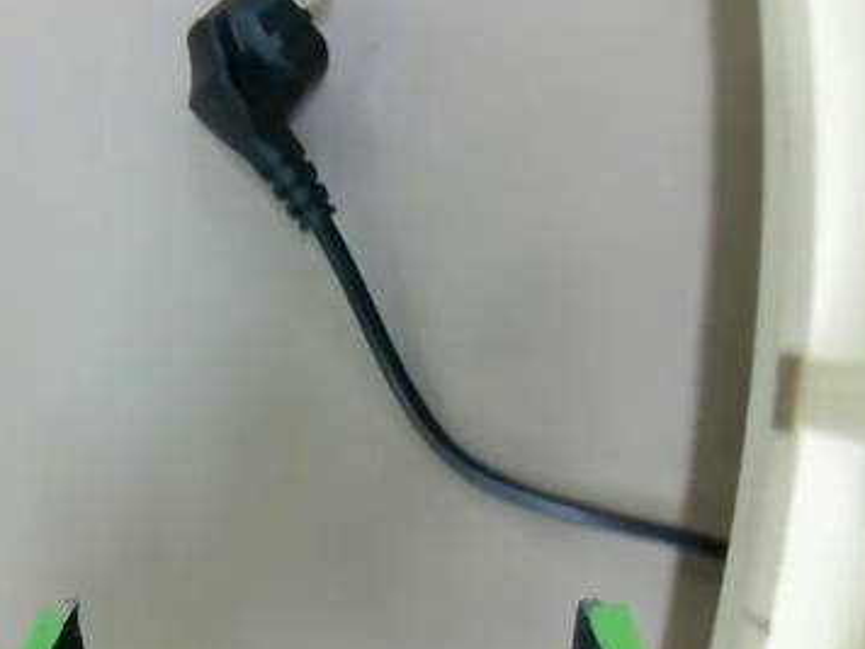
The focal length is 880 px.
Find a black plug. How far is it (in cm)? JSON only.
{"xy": [256, 49], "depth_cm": 22.6}
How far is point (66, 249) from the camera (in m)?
0.257
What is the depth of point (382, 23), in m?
0.257
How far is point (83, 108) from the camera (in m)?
0.254
